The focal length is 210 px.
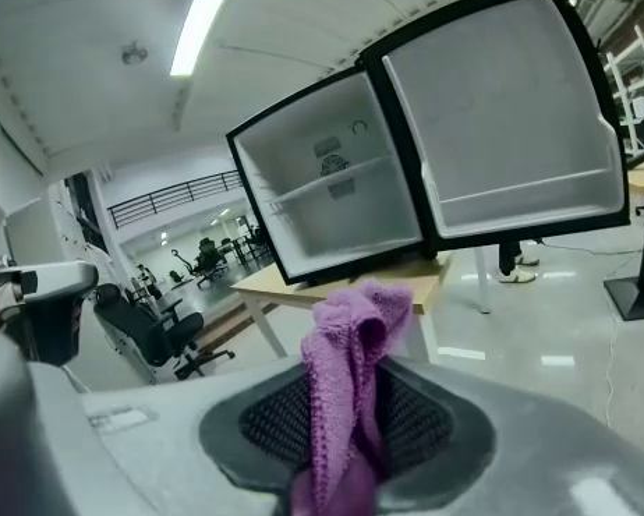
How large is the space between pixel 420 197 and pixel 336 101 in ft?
1.131

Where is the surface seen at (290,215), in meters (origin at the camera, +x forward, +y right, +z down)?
(0.683, -0.104, -0.138)

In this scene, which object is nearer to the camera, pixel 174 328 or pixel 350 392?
pixel 350 392

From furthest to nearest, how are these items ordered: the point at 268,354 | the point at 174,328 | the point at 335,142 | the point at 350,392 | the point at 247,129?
the point at 268,354, the point at 174,328, the point at 335,142, the point at 247,129, the point at 350,392

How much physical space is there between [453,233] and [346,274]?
0.301 meters

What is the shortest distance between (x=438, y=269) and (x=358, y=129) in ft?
1.625

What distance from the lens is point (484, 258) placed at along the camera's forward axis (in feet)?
3.417

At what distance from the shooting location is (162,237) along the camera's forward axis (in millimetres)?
4151

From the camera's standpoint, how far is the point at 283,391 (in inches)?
2.97

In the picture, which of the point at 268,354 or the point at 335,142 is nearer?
the point at 335,142

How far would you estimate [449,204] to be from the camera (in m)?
0.330

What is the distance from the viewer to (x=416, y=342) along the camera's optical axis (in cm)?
38.9

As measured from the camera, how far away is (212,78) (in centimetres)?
193.5

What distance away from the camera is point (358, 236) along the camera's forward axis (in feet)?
2.331

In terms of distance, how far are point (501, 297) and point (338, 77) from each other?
1.566 m

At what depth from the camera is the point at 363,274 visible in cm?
53.6

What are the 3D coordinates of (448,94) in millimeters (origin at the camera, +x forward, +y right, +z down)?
(265, 209, -286)

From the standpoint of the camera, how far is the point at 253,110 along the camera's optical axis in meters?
3.030

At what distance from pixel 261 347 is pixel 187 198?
3.792 m

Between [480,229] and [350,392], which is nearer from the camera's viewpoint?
[350,392]

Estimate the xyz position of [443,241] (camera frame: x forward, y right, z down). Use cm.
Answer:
(37.1, 23.9, -3.1)

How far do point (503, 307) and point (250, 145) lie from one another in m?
1.599

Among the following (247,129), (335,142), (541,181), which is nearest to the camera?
(541,181)
